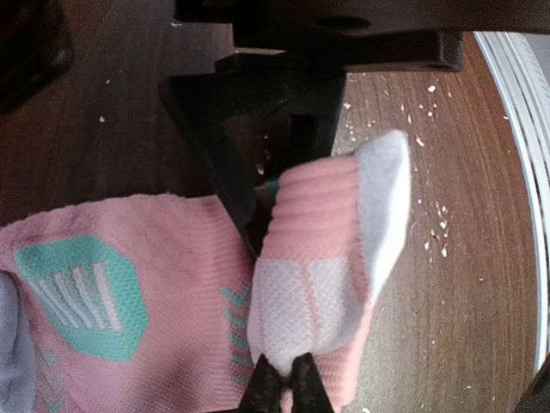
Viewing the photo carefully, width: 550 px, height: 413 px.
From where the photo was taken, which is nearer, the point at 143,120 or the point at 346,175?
the point at 346,175

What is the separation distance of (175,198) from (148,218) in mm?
13

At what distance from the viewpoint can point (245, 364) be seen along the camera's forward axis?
3.67 inches

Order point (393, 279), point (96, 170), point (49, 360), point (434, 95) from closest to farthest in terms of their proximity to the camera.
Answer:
point (49, 360)
point (96, 170)
point (393, 279)
point (434, 95)

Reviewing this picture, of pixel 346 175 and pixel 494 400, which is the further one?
pixel 494 400

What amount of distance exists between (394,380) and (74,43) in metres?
0.242

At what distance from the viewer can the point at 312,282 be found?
0.078m

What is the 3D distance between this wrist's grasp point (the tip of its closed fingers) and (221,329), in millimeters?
26

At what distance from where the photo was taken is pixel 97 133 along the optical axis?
108 millimetres

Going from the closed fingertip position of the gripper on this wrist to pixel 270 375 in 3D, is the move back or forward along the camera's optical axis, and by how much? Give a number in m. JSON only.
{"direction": "back", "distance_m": 0.017}

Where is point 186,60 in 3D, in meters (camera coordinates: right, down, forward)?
(-0.047, -0.076, 0.124)

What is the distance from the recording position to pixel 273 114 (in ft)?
0.296

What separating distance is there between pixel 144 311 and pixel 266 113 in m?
0.077

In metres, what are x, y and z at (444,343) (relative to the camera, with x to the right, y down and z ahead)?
(0.086, 0.068, 0.126)

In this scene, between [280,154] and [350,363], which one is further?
[280,154]

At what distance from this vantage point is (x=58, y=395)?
0.245 feet

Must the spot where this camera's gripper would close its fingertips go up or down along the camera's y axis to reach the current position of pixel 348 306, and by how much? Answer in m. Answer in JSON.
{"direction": "up", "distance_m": 0.027}

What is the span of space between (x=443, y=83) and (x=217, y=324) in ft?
0.644

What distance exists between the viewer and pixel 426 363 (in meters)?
0.122

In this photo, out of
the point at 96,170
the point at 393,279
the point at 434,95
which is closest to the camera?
the point at 96,170

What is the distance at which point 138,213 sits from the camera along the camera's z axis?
94 millimetres

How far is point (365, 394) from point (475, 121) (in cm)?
18.3

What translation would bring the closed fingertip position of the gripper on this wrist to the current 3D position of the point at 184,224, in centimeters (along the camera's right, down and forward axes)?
(-3.6, -4.9, 0.7)

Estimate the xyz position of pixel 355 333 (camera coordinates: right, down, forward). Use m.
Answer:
(0.023, 0.037, 0.084)

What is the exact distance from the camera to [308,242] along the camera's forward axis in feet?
0.263

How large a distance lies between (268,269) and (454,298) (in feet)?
0.367

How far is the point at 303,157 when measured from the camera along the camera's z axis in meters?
0.106
